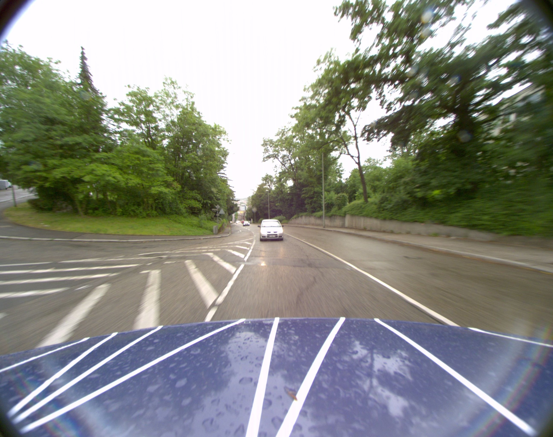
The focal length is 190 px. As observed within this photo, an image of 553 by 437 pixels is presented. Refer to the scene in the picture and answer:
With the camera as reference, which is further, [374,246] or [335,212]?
[335,212]

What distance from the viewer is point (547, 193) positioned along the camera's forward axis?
710 centimetres

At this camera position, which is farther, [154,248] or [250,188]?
[250,188]

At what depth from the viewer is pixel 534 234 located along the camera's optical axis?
693 centimetres

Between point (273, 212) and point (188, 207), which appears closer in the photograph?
point (188, 207)

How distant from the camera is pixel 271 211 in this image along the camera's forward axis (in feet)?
210

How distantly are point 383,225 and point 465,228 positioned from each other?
5.65 meters

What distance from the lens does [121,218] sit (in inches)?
711

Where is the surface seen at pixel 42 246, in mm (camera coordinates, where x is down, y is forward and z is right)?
(1406, 10367, -12555)

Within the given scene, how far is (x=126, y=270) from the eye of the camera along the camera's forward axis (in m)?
6.69

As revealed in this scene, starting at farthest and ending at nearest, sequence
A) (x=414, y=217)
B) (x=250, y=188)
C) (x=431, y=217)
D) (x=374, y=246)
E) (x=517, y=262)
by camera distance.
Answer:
1. (x=250, y=188)
2. (x=414, y=217)
3. (x=431, y=217)
4. (x=374, y=246)
5. (x=517, y=262)

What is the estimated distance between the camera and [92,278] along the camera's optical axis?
584cm

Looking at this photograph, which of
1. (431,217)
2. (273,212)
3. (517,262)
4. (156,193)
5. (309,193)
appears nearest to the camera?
(517,262)

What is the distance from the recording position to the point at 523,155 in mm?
7053

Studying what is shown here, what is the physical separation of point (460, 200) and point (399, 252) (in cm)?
569

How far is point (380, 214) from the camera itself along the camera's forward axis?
50.0ft

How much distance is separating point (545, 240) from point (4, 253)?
21605mm

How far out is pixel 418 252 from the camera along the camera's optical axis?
26.6 ft

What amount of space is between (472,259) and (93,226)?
2226 centimetres

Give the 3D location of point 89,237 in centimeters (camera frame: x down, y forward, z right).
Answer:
(113, 1294, -1257)

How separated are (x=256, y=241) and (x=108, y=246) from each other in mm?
9073

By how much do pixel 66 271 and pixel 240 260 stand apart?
5.75 metres

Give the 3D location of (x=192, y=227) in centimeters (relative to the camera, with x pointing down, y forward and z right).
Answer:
(76, 2192, -955)
